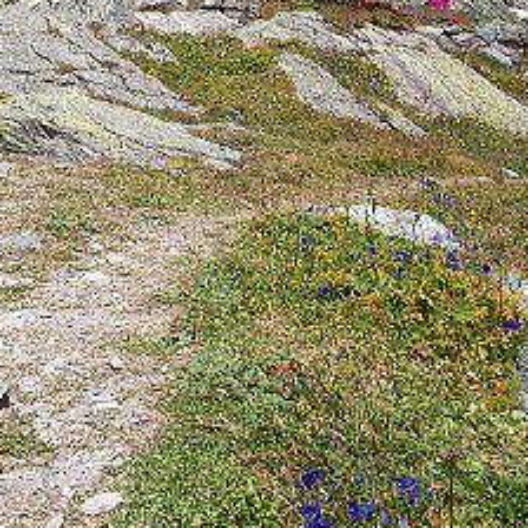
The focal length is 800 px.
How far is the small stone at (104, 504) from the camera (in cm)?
405.5
